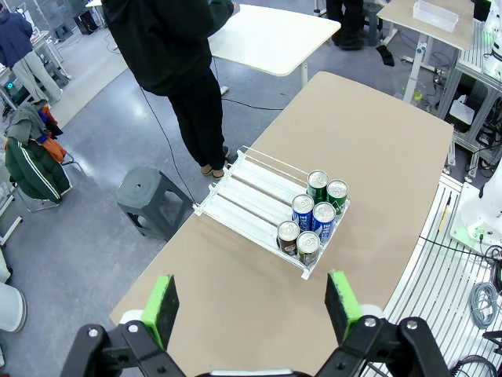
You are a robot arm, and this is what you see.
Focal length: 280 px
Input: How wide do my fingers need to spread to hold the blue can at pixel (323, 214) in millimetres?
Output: 49
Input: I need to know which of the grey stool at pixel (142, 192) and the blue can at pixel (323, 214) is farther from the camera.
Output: grey stool
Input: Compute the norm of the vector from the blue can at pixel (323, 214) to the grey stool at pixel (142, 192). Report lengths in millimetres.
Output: 1168
